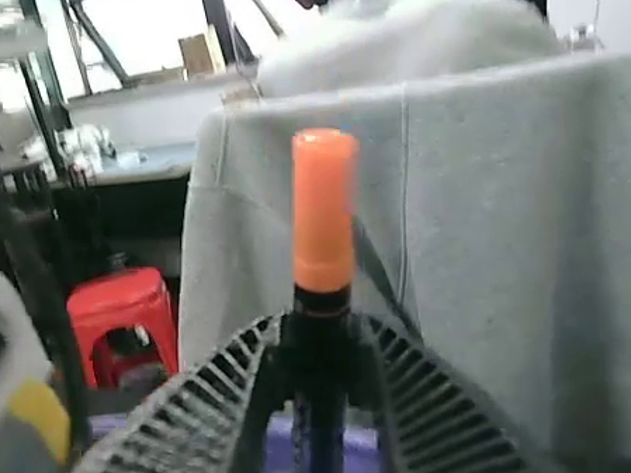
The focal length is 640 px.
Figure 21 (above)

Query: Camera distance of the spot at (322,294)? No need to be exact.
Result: ~12 cm
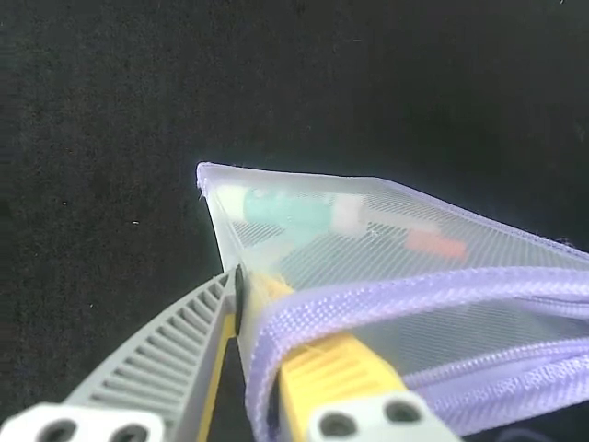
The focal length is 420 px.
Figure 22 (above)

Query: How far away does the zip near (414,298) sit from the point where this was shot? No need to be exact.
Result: ~11 cm
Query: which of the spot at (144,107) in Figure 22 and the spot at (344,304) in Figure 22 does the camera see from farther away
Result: The spot at (144,107) in Figure 22
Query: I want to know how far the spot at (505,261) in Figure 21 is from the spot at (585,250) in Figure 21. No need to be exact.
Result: ~6 cm
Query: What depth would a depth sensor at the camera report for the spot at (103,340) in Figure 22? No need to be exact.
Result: ~27 cm
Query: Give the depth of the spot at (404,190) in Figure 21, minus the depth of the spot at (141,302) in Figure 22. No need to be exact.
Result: 20 cm
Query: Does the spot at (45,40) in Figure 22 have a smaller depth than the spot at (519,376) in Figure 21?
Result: Yes
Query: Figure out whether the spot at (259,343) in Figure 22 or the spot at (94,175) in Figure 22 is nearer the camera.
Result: The spot at (259,343) in Figure 22
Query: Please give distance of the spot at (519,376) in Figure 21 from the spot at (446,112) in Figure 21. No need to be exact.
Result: ~20 cm
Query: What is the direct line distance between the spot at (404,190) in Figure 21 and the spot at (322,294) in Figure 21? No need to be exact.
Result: ~37 cm
